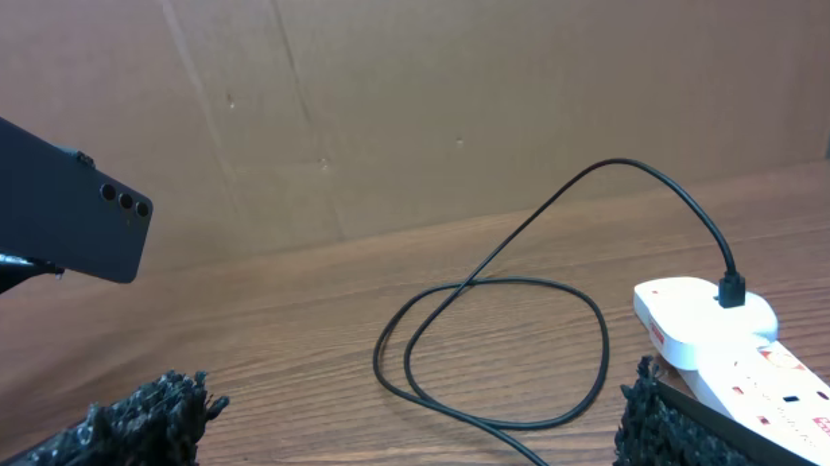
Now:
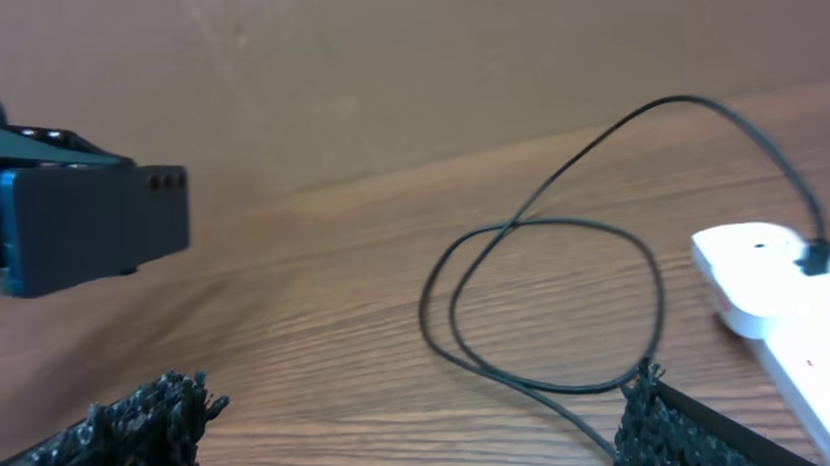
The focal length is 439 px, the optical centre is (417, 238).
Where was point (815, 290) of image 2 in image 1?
[735, 320]
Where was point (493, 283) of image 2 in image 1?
[449, 333]
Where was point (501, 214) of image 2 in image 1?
[459, 275]
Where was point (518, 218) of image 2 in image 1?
[473, 278]
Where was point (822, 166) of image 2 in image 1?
[741, 239]
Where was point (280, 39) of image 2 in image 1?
[267, 110]
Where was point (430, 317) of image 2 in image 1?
[385, 362]
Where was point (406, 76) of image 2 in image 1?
[379, 150]
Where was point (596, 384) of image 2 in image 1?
[546, 420]
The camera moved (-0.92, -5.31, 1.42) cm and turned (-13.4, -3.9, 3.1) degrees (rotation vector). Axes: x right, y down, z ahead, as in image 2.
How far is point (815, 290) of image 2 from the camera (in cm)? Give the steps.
In image 1: (735, 320)
Lens distortion: small
Without the rotation = (735, 320) rotated by (13.4, 3.9, -3.1) degrees = (780, 199)
Parallax in y = 199 - 290 = -91 px
Pixels from centre = 199 - 238 = -39 px
Depth = (focal length * move down - pixels from centre * move ahead) / parallax = (439 * (-5.31) - (-39) * 1.42) / (-91) = (-2331.09 - (-55.38)) / (-91) = -2275.71 / (-91) = 25.0 cm
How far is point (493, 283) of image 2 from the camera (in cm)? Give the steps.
In image 1: (449, 333)
Lens distortion: small
Without the rotation = (449, 333) rotated by (13.4, 3.9, -3.1) degrees = (481, 227)
Parallax in y = 227 - 283 = -56 px
Pixels from centre = 227 - 238 = -11 px
Depth = (focal length * move down - pixels from centre * move ahead) / parallax = (439 * (-5.31) - (-11) * 1.42) / (-56) = (-2331.09 - (-15.62)) / (-56) = -2315.47 / (-56) = 41.3 cm
